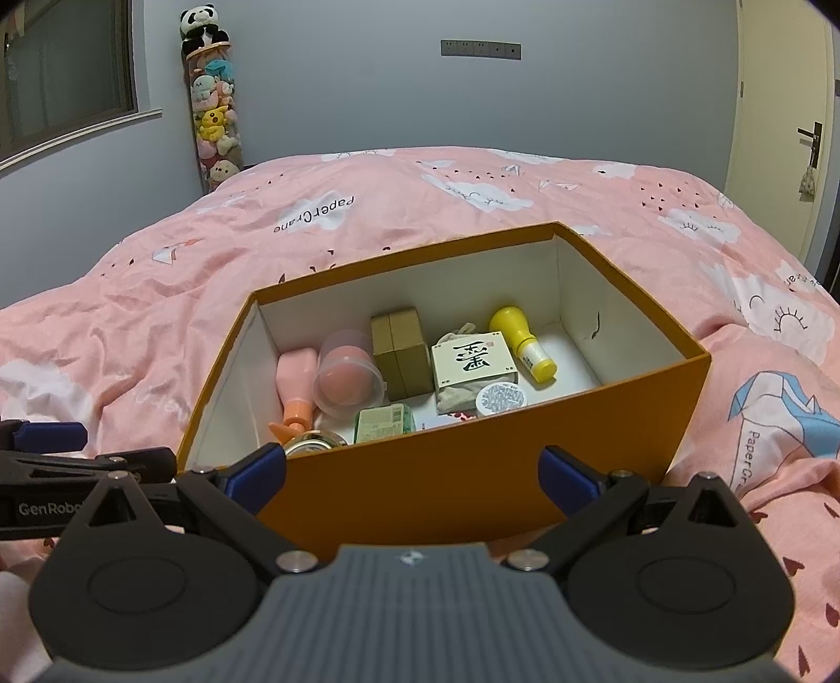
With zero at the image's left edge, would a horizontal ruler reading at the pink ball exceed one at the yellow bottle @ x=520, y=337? no
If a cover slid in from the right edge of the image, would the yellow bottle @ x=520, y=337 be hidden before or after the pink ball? before
